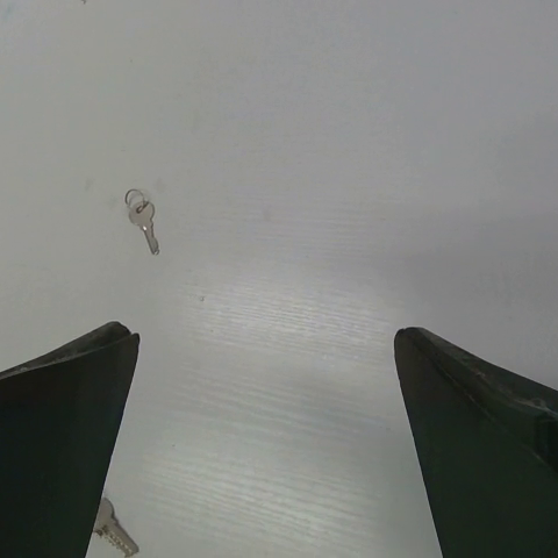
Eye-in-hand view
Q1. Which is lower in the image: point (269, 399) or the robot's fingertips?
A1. point (269, 399)

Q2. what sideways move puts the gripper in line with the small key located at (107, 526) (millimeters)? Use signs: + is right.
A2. -107

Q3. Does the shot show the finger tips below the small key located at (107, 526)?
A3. no

